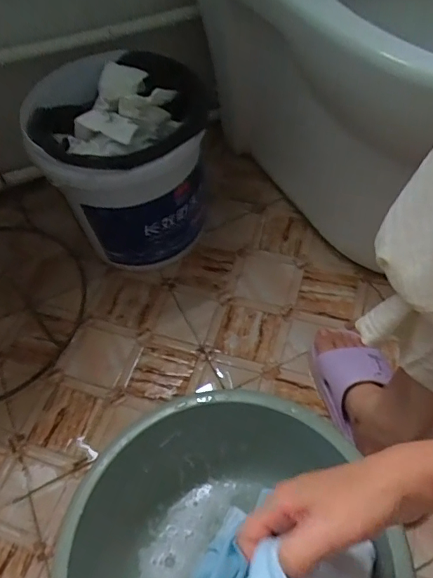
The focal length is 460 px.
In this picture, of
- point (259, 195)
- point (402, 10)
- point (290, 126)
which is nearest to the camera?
point (402, 10)

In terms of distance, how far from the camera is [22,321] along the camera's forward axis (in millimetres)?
769

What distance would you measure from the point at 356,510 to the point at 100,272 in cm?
63.5

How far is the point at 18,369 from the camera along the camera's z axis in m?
0.72

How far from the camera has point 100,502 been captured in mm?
565

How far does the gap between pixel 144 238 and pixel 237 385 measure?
0.27m

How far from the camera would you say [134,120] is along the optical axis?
2.068ft

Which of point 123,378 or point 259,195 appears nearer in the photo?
point 123,378

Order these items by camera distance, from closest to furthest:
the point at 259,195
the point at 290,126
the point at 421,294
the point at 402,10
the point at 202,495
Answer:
the point at 421,294, the point at 202,495, the point at 402,10, the point at 290,126, the point at 259,195

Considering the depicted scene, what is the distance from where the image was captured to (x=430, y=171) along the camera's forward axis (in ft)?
1.18

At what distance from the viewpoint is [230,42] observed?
0.77m

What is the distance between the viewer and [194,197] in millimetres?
748

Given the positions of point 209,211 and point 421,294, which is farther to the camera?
point 209,211

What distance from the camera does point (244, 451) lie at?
0.60 meters

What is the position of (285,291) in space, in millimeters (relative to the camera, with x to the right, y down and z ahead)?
(114, 5, 764)

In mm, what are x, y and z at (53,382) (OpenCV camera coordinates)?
(-249, 143, 703)

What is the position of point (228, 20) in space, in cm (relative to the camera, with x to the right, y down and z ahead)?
(1.9, -42.5, 72.8)

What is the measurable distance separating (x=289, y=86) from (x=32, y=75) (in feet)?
1.57

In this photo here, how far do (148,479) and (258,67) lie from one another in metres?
0.64

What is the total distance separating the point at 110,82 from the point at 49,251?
0.33 metres

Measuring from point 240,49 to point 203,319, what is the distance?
445mm

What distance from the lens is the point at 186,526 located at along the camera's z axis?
0.58 m

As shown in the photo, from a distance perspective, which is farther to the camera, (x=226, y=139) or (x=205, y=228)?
(x=226, y=139)
